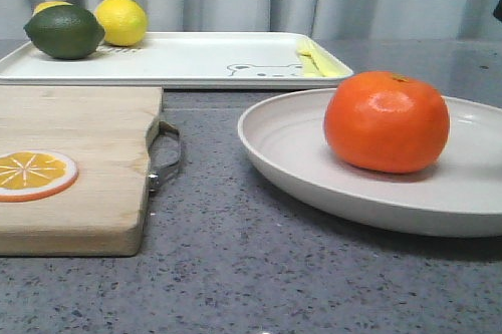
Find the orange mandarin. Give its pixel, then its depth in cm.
(378, 120), 28.0 cm
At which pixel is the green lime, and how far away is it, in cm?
(62, 32), 57.2 cm
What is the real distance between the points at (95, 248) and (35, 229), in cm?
2.9
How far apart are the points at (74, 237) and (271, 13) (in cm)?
65.2
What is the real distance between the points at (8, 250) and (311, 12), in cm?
64.7
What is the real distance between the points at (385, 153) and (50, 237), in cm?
18.9
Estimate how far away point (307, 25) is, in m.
0.753
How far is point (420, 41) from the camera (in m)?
0.781
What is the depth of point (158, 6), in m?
0.738
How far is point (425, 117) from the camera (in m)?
0.277
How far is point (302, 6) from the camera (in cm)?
73.9
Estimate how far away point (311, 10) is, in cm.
74.5
